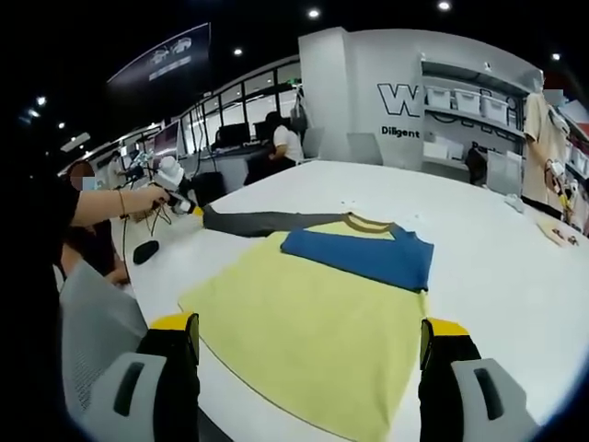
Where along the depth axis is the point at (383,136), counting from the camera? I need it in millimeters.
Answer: 2257 mm
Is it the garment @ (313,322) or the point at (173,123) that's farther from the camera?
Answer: The point at (173,123)
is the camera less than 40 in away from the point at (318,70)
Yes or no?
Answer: No
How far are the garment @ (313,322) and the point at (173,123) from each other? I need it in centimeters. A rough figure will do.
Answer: 83 cm
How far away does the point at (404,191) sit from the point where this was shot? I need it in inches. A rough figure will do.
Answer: 25 in
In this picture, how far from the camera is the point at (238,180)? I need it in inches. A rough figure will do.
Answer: 88 in
